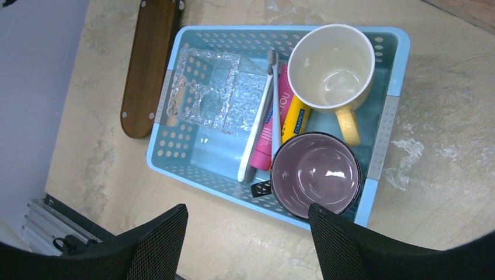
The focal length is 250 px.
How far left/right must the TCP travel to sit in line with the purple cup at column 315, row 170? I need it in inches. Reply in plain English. For the fingers to line up with the purple cup at column 315, row 170, the hand should shift 3.1 inches to the right.
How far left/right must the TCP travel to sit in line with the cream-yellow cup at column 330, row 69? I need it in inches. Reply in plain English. For the fingers to line up with the cream-yellow cup at column 330, row 69, the hand should shift 4.1 inches to the right.
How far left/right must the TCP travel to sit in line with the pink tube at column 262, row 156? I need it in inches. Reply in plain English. For the fingers to line up with the pink tube at column 262, row 156, the hand should shift 0.7 inches to the right.
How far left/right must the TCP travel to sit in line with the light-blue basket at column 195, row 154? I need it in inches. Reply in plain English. For the fingers to line up with the light-blue basket at column 195, row 154, the hand should shift 3.6 inches to the left.
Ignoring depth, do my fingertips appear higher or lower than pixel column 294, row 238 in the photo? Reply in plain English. The fingertips are higher in the photo.
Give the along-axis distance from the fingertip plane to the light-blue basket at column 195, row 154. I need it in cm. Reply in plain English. The light-blue basket at column 195, row 154 lies ahead of the gripper tips, along the gripper axis, by 22.2 centimetres.
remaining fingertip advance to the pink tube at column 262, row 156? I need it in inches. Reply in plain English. The forward offset of the pink tube at column 262, row 156 from the gripper's fingertips along the approach axis is 6.2 inches.
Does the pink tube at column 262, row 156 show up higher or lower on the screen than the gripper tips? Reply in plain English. In the 2D image, the pink tube at column 262, row 156 appears higher than the gripper tips.
